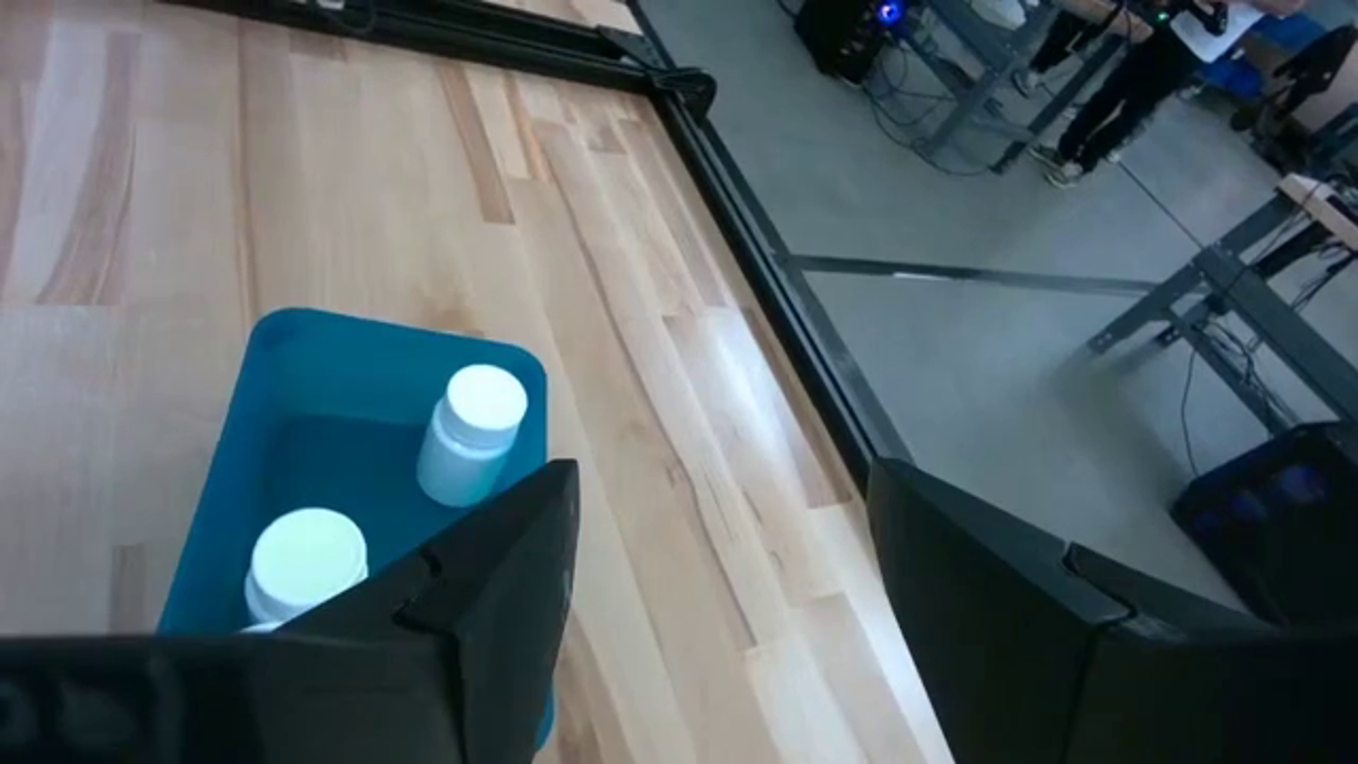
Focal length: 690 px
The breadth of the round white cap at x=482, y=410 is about 34 millimetres.
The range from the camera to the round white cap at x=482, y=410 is 300 millimetres.
